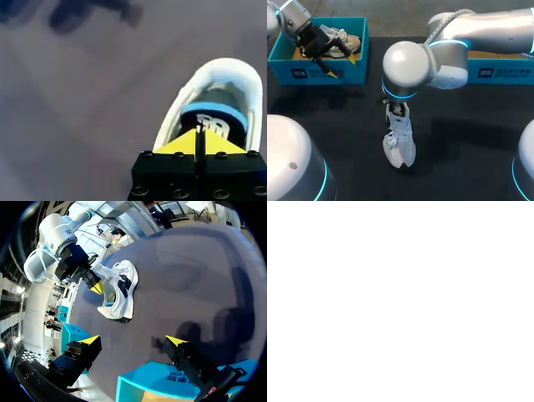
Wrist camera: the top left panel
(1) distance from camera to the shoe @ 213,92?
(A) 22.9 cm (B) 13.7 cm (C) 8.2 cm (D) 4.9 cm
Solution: (B) 13.7 cm
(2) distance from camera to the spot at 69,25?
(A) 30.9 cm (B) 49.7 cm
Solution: (A) 30.9 cm
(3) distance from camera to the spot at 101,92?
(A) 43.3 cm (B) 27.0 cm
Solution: (B) 27.0 cm
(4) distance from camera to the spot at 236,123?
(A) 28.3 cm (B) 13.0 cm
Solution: (B) 13.0 cm
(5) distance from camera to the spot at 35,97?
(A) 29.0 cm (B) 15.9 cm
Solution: (A) 29.0 cm
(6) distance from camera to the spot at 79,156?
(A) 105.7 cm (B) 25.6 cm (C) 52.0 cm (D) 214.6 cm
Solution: (B) 25.6 cm
